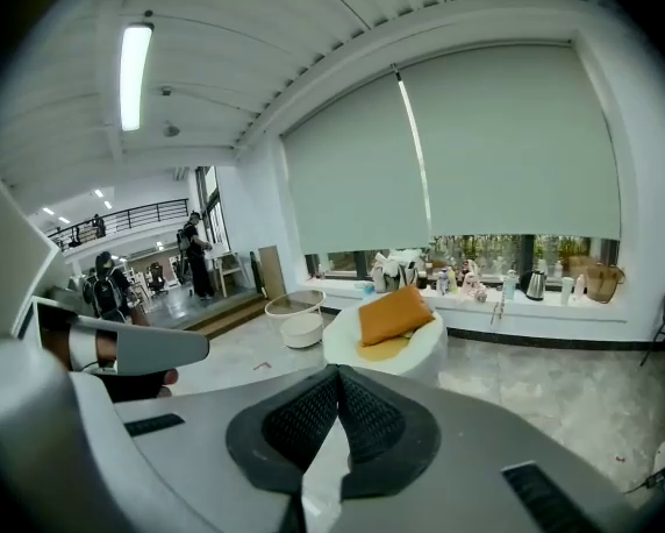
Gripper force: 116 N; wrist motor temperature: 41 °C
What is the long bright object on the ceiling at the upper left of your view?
A ceiling light.
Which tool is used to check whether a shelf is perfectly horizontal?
A spirit level.
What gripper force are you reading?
My gripper force reading is 116 N.
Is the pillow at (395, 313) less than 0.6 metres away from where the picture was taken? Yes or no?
No.
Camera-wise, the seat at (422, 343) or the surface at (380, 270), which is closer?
The seat at (422, 343).
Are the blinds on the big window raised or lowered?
They are lowered over most of the window.
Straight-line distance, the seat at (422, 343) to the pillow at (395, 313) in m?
Roughly 0.31 metres.
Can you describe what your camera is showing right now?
My camera shows a bright room with a white tub-shaped seat holding an orange cushion, a cluttered windowsill behind it, and people near a raised area on the left.
